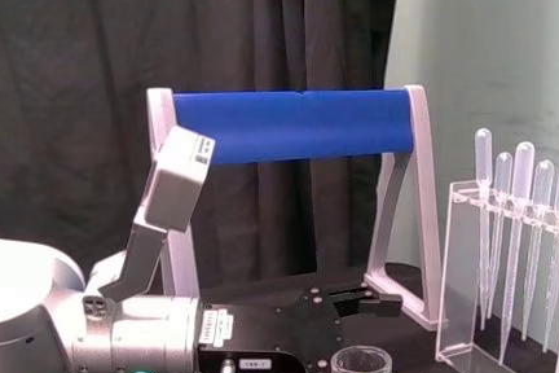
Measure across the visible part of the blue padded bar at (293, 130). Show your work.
True size ≈ 6.7 cm
Edge pixels: (293, 92), (294, 158)
Size in pixels = √((294 - 293)² + (158 - 92)²) = 66 px
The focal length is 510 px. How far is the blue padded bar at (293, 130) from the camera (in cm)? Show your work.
Depth = focal length · true size / size in pixels = 510 · 6.7 / 66 = 51.8 cm
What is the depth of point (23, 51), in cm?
101.5
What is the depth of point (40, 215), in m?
1.12
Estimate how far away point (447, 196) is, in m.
1.21
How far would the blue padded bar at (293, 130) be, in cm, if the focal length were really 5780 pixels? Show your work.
Depth = focal length · true size / size in pixels = 5780 · 6.7 / 66 = 586.8 cm
